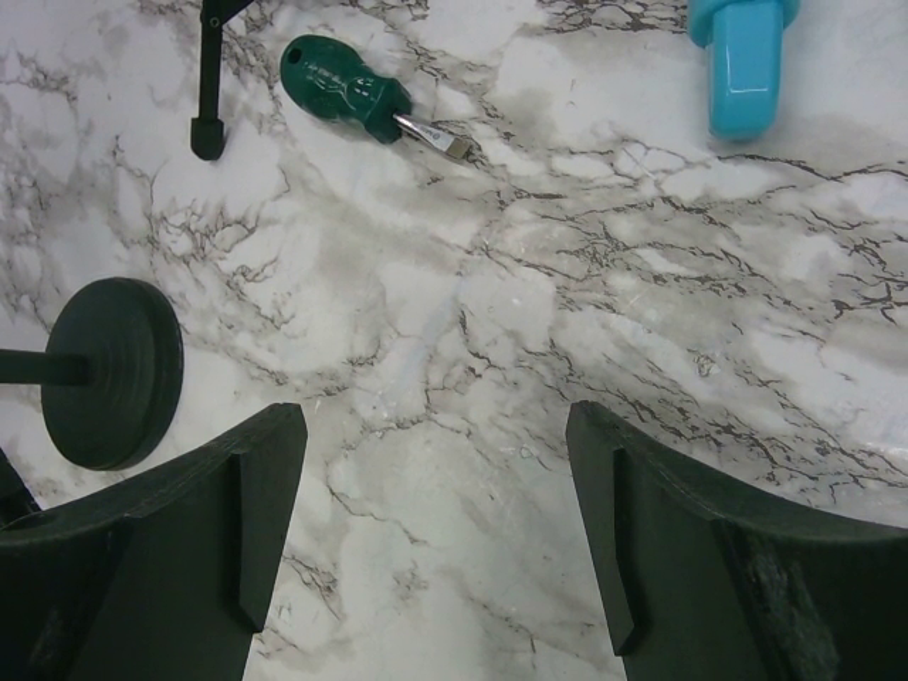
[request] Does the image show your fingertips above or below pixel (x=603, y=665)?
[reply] Above.
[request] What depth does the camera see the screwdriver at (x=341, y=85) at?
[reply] About 23.3 cm.
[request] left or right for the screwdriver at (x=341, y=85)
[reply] Left.
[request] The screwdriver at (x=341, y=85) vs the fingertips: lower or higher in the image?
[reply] Higher.
